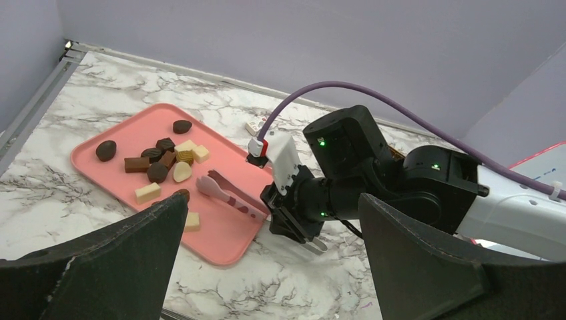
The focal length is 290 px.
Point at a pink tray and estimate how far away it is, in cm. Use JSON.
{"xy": [221, 241], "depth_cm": 44.2}
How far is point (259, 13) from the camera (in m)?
0.634
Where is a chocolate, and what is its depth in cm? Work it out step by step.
Pixel: (105, 151)
Edges: (97, 156), (115, 144)
Span in the image = √((115 - 97)² + (156 - 144)²) = 22 px
Real span ≈ 3.2 cm
Depth = focal length · real span / span in the image = 290 · 3.2 / 22 = 42.2 cm
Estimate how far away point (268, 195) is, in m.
0.370
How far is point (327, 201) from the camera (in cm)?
33.9
